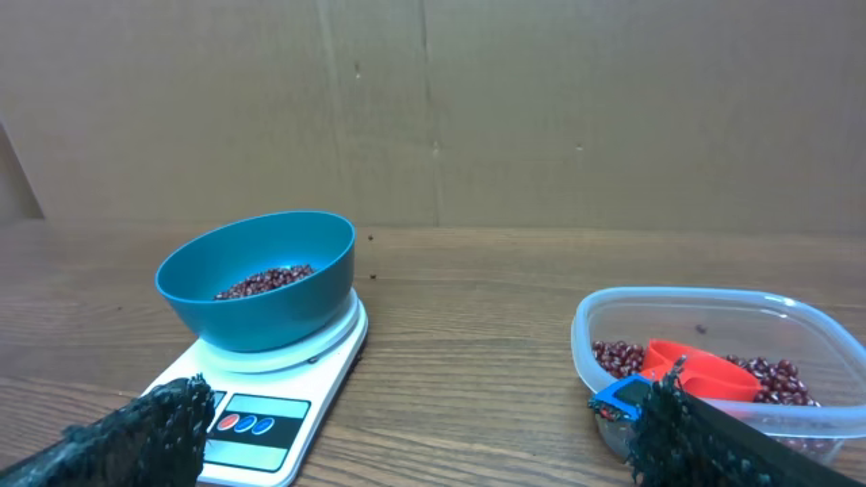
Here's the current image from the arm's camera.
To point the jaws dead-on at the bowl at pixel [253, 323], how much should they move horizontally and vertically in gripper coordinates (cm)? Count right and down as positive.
[-13.1, 11.8]
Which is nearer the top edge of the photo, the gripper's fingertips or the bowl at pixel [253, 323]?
The bowl at pixel [253, 323].
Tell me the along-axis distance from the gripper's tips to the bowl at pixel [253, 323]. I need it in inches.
7.7
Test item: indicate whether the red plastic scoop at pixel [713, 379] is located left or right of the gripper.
right
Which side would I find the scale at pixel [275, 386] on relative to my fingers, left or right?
left
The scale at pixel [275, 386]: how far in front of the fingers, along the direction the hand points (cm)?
19.0
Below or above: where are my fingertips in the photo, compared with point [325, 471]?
Above.
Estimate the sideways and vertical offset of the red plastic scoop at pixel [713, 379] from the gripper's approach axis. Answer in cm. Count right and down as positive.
[16.7, 11.0]
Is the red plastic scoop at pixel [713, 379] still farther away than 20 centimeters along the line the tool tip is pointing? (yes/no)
No.
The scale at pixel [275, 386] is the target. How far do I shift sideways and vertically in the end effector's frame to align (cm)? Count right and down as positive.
[-12.1, 17.3]
